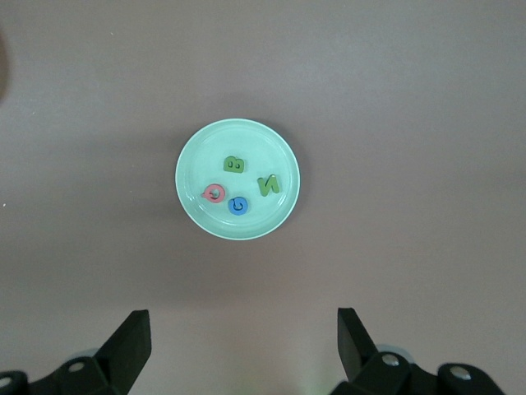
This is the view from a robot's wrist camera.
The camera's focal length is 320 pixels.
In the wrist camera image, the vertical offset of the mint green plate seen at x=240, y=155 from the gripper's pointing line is 3.4 in up.
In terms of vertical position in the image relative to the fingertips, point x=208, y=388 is further down.
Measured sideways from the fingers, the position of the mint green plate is 1.0 in to the left.
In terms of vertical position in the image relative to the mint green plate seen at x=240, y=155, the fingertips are further down.
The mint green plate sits 20.3 in from the camera.
